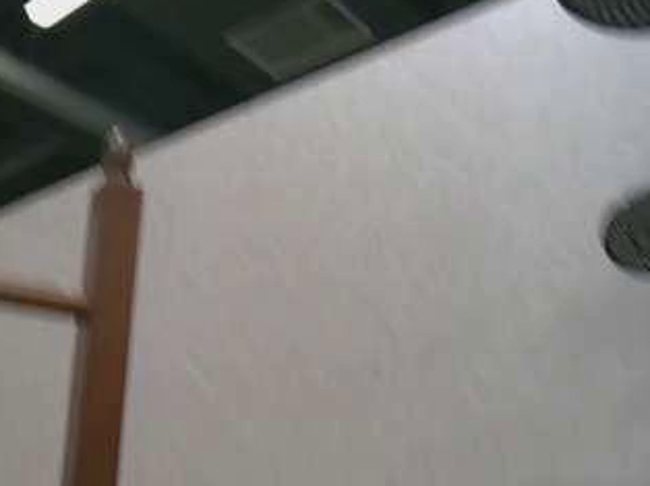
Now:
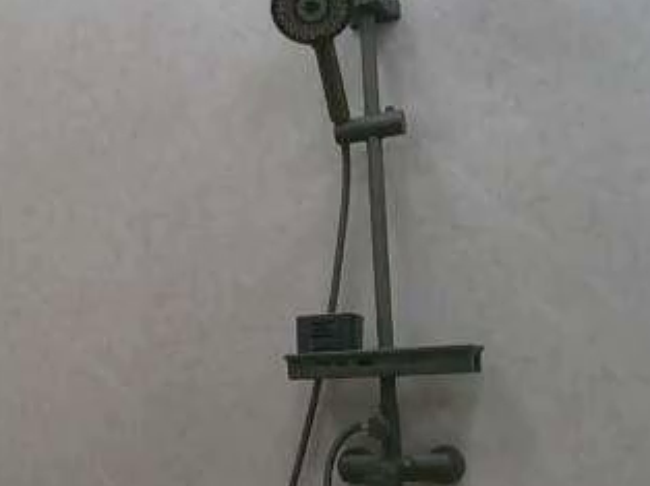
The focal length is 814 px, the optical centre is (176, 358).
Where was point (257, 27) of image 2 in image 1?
[581, 253]
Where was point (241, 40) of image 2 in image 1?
[558, 263]
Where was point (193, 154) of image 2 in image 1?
[491, 385]
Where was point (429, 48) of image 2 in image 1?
out of view
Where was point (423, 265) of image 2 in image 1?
out of view
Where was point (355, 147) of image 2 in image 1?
out of view
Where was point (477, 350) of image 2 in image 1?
out of view
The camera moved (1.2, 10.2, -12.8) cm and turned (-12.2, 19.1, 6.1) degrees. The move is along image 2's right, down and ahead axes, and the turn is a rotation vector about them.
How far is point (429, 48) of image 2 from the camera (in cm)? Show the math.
Match in image 1: out of view, so can't triangulate
Estimated depth ≈ 127.2 cm
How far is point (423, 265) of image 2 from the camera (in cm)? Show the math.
Match in image 1: out of view, so can't triangulate
Estimated depth ≈ 128.2 cm
